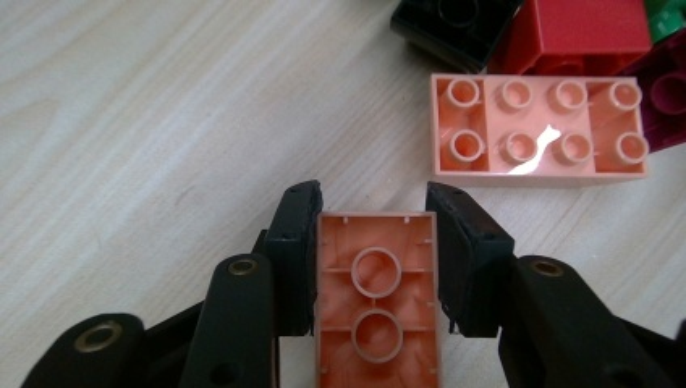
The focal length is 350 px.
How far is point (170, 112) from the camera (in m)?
0.126
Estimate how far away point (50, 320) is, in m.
0.115
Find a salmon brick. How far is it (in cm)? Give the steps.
Location: (537, 128)
Endpoints: (432, 125), (640, 128)
Size in the image = sqrt((640 - 432)**2 + (128 - 125)**2) = 208 px
Physical size ~ 6.3 cm
Depth = focal length * physical size / size in the image = 350 * 6.3 / 208 = 10.6 cm
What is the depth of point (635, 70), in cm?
12.0
